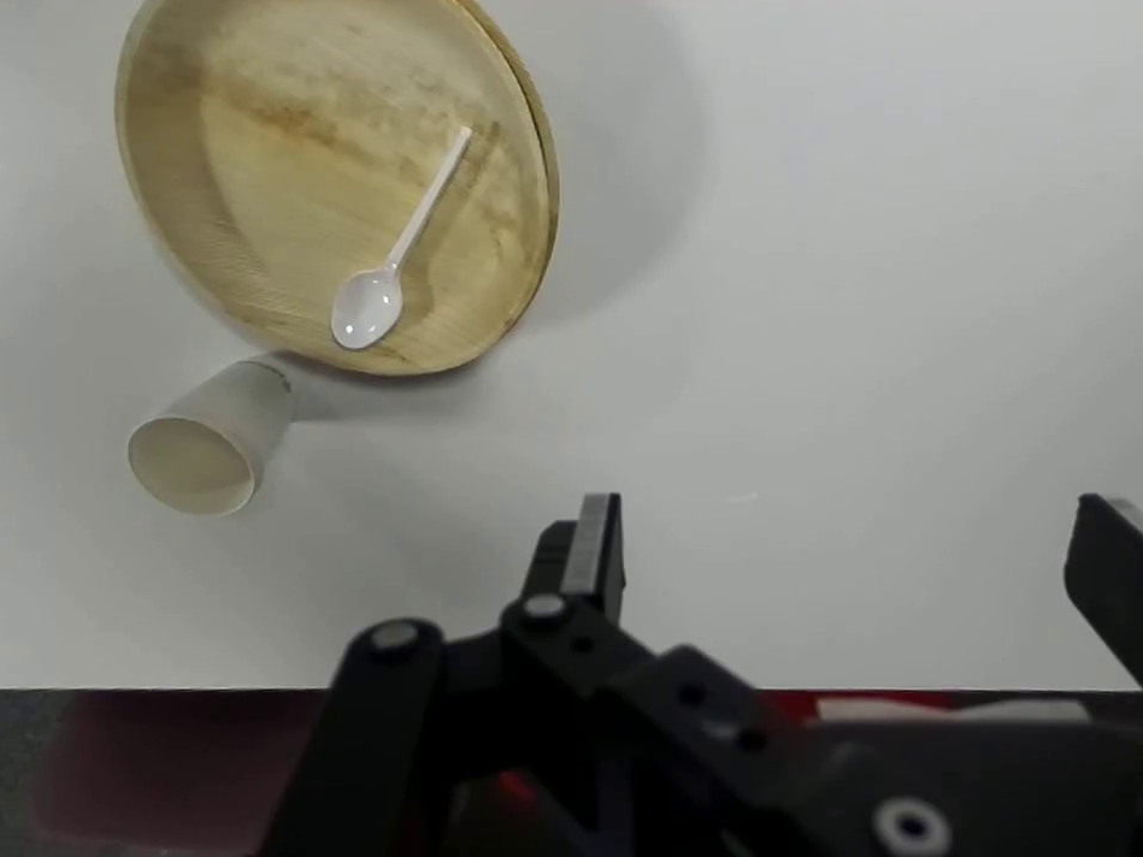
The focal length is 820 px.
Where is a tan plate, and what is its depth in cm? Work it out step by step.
Pixel: (282, 170)
Endpoints: (129, 184), (557, 184)
Size in the image = 557 - 129 = 428 px
Actual size ≈ 25.2 cm
Depth = focal length × actual size / size in the image = 820 × 25.2 / 428 = 48.3 cm
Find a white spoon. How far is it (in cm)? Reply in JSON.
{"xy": [400, 253], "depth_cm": 50.7}
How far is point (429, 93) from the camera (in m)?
0.467
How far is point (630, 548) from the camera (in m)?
0.675
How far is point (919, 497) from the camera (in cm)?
64.1
